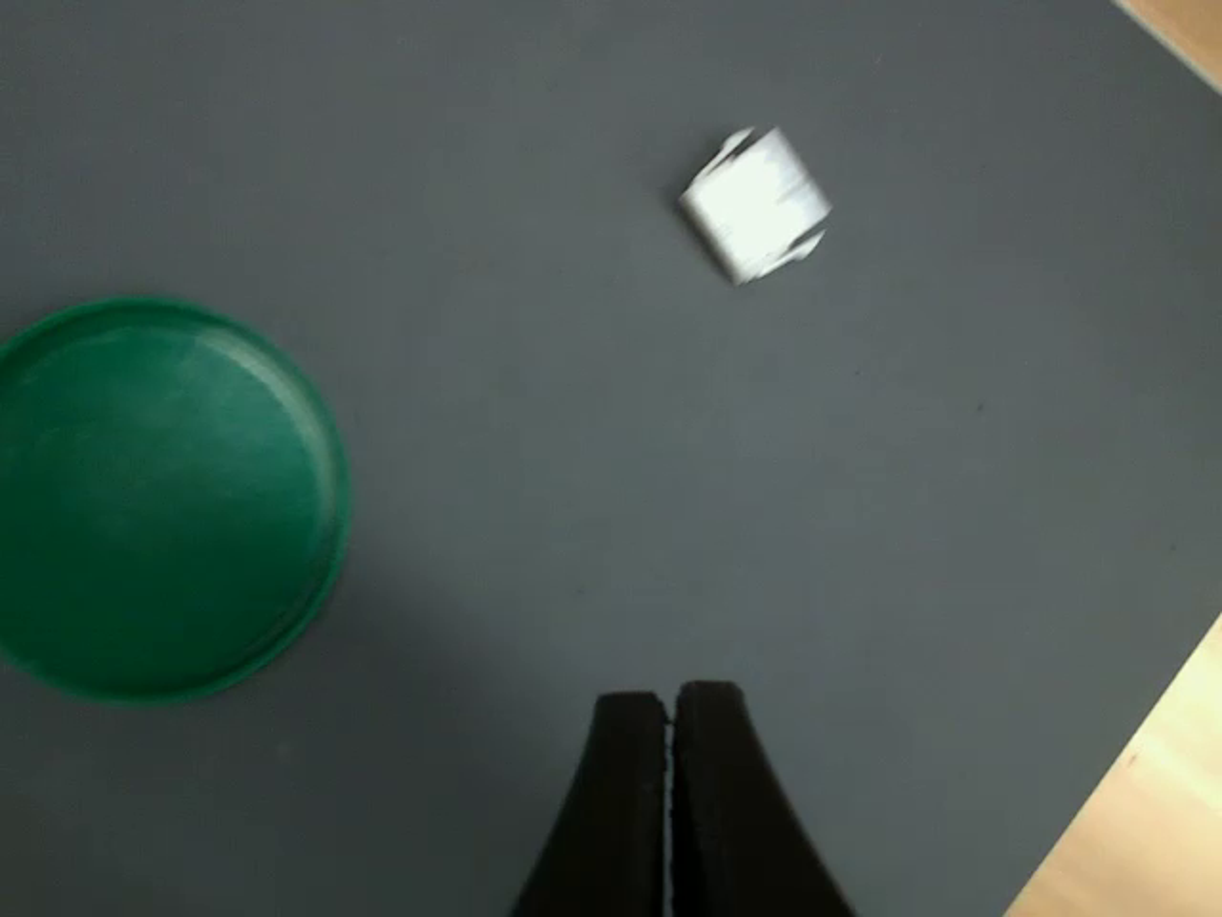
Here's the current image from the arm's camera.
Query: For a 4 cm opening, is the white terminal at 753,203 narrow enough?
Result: yes
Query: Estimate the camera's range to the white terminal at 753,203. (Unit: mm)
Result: 262 mm or so.
